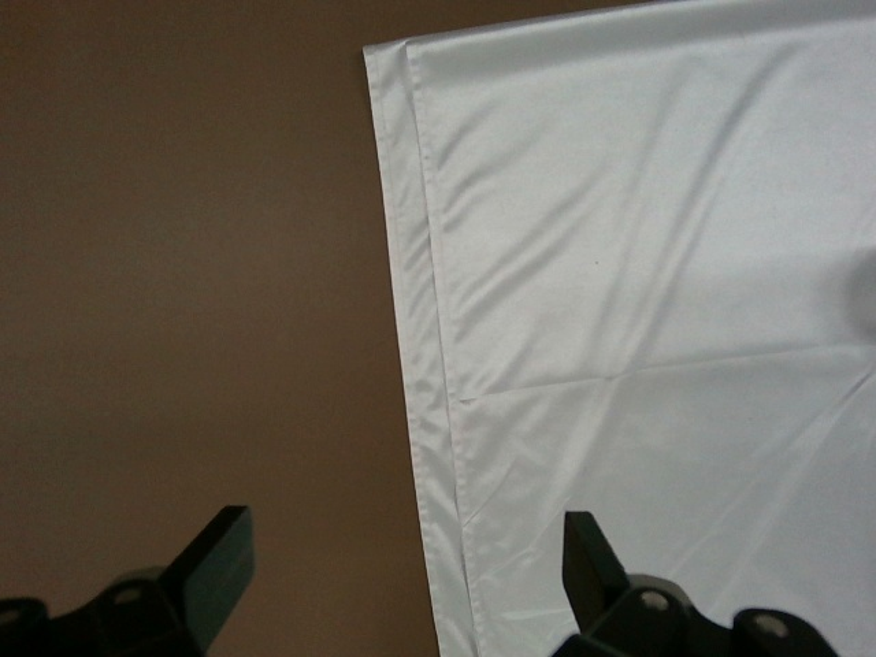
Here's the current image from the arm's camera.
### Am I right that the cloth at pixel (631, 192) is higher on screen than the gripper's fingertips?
Yes.

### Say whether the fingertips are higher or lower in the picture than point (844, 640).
Higher.

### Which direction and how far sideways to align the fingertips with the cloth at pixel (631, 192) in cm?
Right by 19.2 cm.

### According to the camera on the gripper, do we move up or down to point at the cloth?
Up.

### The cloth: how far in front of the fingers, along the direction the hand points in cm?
36.3 cm.

